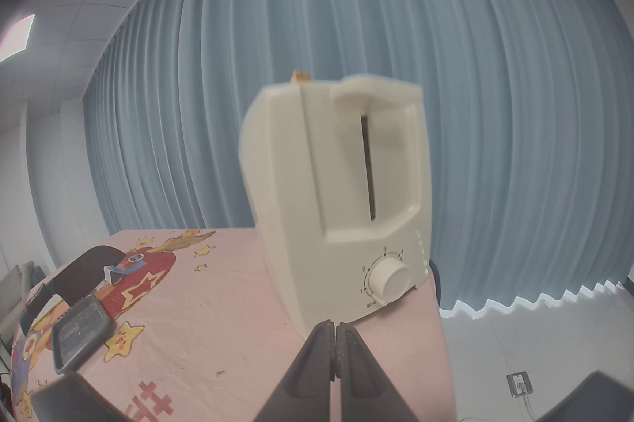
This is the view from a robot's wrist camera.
[request] Vertically in the image, from the dial at 389,280 to the toaster at 335,155: up or down?
[reply] up
[request] Considering only width, is the dial at 389,280 narrow enough to pass between fingers opened to 1.8 inches? Answer yes or no.
[reply] yes
